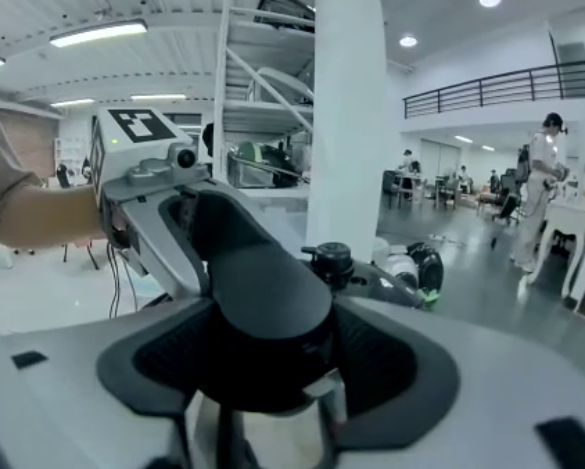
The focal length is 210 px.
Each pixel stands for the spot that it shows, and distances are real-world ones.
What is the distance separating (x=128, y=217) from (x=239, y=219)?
86mm

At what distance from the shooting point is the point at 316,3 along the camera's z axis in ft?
2.10

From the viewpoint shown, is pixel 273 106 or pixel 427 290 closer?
pixel 273 106

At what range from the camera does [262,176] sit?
99.2 centimetres

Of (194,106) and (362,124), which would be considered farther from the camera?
(194,106)

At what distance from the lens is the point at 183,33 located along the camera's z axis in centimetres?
172.6

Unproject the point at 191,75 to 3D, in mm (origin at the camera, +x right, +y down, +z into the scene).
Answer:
(-1976, -3087, 3085)

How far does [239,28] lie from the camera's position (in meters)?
0.70

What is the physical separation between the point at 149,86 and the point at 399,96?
7.10 metres

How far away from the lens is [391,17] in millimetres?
3421

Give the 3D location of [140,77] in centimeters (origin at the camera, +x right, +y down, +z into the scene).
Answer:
(-305.7, -306.2, 279.7)

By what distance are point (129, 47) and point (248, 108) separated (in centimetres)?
311.2

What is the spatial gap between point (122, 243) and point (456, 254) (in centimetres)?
283.3

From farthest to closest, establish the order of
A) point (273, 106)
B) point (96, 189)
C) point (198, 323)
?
1. point (273, 106)
2. point (96, 189)
3. point (198, 323)

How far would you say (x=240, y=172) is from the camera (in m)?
0.98

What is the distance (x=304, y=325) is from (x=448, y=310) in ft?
5.58

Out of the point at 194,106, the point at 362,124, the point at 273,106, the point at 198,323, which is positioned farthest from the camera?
the point at 194,106

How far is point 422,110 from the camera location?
5280mm

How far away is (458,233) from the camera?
9.227 feet

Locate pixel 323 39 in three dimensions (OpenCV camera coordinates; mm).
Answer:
(160, -843, 676)

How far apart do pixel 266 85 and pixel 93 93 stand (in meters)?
5.21

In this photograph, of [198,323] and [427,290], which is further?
[427,290]

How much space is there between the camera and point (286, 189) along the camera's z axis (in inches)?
41.33
